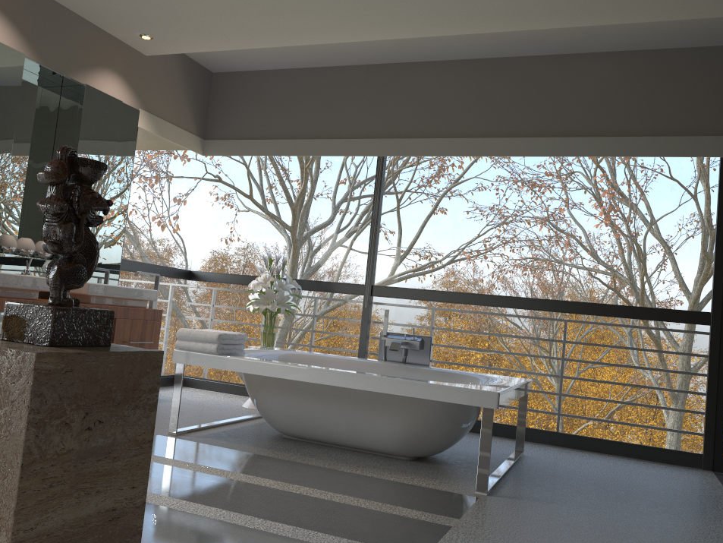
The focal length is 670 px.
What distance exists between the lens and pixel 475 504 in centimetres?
312

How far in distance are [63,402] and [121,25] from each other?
4542 millimetres

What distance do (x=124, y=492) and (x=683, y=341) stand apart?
18.1 meters

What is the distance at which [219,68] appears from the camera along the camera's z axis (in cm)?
632

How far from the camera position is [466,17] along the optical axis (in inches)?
170

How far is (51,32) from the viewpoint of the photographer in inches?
183

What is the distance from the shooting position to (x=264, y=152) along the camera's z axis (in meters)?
6.13

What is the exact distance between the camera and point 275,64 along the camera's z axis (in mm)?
6066

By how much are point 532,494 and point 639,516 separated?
1.65 ft

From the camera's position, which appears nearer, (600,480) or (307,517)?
(307,517)

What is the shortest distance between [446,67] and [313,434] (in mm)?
3237

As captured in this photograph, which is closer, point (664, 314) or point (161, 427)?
point (161, 427)

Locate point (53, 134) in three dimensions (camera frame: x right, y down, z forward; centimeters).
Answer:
(-230, -102, 497)

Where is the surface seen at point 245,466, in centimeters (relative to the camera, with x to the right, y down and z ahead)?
(-59, 98, 339)

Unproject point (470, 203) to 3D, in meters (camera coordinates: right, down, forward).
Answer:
(1.18, -0.73, 7.27)

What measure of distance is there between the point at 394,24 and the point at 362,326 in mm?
2410

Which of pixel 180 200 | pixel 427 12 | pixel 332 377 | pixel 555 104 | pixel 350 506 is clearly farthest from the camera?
pixel 180 200

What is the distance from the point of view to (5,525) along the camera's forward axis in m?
1.06

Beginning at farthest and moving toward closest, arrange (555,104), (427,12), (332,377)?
(555,104), (427,12), (332,377)

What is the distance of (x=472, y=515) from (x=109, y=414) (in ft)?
6.91

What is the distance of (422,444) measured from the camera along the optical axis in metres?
3.85

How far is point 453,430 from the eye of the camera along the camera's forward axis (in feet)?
12.6
